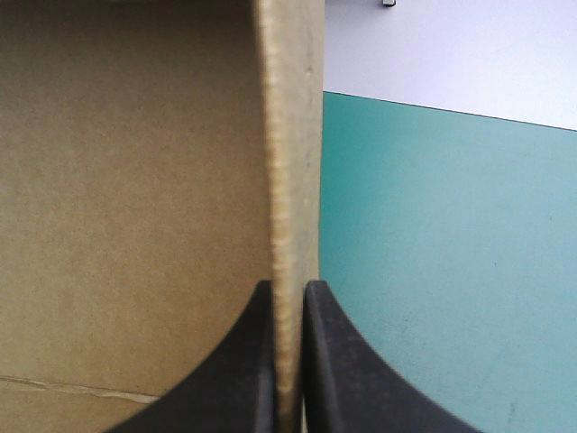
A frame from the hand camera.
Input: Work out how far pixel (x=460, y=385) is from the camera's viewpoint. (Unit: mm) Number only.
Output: 432
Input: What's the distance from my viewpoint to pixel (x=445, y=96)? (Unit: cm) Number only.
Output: 62.3
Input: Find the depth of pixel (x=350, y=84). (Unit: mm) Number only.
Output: 671
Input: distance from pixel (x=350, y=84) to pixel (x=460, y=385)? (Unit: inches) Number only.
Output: 16.9
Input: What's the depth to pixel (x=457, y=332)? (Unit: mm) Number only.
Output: 459
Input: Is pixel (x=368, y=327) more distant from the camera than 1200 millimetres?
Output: no
